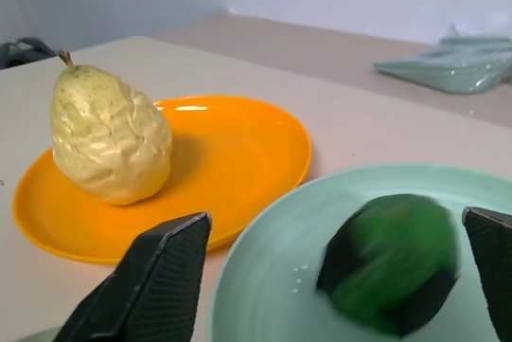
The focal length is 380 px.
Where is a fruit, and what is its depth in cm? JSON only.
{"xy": [394, 265], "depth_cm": 13.9}
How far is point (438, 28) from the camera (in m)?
0.473
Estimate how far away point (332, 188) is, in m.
0.223
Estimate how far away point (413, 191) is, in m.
0.219
